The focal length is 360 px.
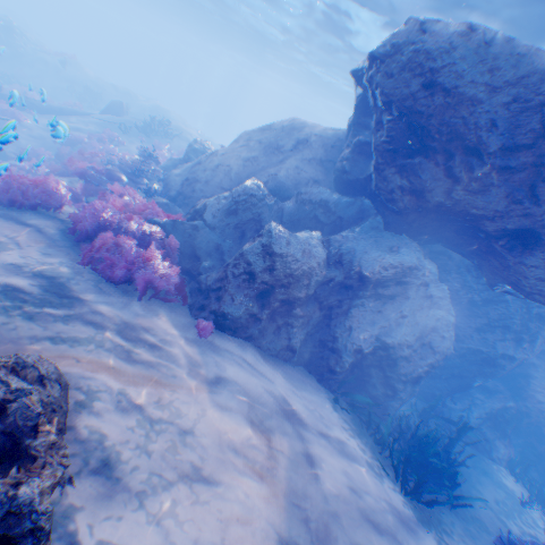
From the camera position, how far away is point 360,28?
20.3 metres

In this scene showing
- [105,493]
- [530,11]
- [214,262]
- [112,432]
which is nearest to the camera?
[105,493]

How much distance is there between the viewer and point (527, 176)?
243 inches

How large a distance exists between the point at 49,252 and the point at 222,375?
391 centimetres

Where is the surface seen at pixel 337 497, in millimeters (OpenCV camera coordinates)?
(841, 2939, 4878)

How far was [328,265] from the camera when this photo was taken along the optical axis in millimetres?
8167

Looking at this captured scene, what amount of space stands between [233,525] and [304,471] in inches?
54.1

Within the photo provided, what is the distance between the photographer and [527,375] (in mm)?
11889

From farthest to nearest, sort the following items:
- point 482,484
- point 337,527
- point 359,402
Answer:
point 482,484 > point 359,402 > point 337,527

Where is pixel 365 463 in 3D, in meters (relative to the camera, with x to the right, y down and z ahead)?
(1.62, 3.33, 6.50)

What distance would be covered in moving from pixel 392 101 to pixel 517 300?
6435 mm

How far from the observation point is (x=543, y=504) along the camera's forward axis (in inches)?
410

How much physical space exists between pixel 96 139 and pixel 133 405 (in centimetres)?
1855

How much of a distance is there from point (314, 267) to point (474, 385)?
24.2 ft

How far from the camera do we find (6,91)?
2293cm

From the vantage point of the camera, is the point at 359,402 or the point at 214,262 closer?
the point at 214,262

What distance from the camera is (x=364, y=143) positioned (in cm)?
903

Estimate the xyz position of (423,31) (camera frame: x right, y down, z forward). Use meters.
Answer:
(2.71, -4.35, 6.38)

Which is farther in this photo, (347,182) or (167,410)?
(347,182)

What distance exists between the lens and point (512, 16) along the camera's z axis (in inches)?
496

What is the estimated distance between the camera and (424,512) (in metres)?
6.86

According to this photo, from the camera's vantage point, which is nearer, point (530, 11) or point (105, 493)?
point (105, 493)

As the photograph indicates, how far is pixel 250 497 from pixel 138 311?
11.1ft
